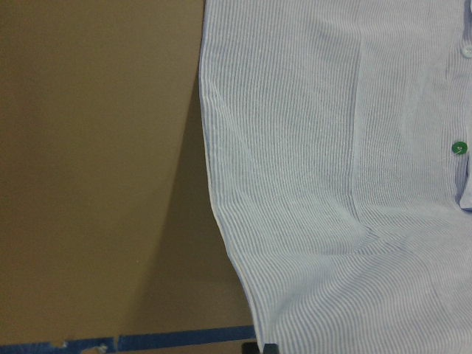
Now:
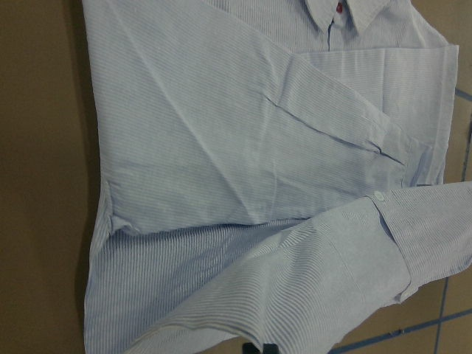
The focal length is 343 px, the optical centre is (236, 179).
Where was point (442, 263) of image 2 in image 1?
out of view
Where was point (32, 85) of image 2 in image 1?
out of view
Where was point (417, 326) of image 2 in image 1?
out of view
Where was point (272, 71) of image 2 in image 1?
out of view
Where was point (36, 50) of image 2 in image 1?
out of view
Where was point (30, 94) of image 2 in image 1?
out of view
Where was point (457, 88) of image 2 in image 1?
out of view
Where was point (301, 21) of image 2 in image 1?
out of view
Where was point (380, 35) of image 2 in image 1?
out of view
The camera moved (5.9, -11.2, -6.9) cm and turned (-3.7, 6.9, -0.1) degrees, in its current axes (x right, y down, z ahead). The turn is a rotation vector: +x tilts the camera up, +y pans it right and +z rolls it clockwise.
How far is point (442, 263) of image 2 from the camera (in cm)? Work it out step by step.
Same point in image 1: out of view, so can't triangulate
Estimated depth ≈ 35.3 cm
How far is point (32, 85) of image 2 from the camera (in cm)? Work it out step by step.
Same point in image 1: out of view, so can't triangulate
Estimated depth ≈ 24.7 cm
